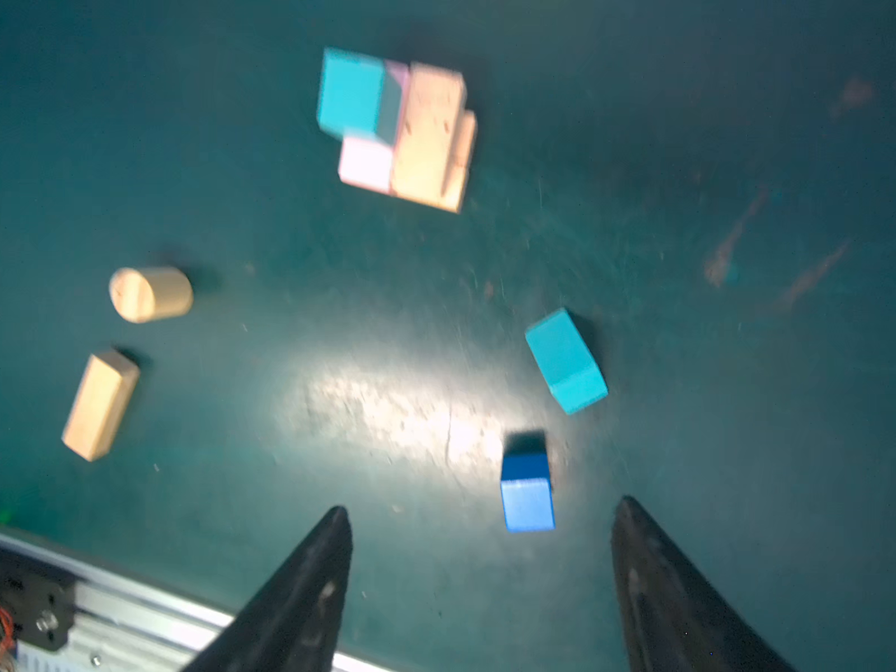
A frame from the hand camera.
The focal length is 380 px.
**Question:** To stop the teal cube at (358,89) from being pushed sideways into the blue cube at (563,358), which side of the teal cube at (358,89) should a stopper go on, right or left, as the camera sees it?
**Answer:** right

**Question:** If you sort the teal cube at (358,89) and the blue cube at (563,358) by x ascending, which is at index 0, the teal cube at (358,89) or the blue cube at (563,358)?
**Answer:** the teal cube

